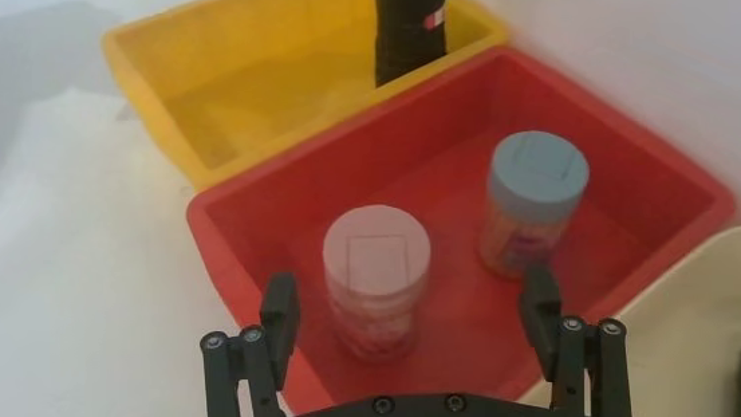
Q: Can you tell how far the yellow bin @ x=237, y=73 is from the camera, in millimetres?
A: It's 445 millimetres away.
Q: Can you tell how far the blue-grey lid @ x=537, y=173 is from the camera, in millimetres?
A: It's 266 millimetres away.
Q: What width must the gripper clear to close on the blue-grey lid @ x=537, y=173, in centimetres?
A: The blue-grey lid @ x=537, y=173: about 4.6 centimetres.
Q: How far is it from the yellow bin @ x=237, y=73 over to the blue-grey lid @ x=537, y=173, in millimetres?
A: They're about 285 millimetres apart.
